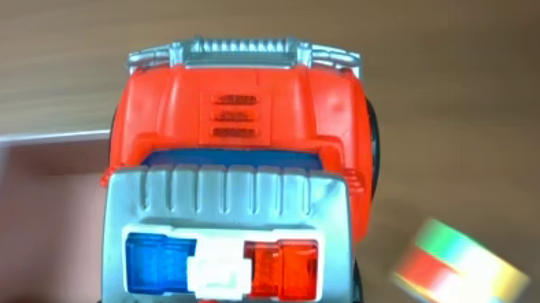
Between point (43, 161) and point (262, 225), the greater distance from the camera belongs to point (43, 161).
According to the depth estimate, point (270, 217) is 0.076 m from the camera.
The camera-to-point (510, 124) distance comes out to 0.393 m.
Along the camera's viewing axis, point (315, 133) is 0.083 m out.
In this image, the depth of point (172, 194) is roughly 0.076 m.
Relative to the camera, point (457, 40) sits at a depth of 0.432 m.
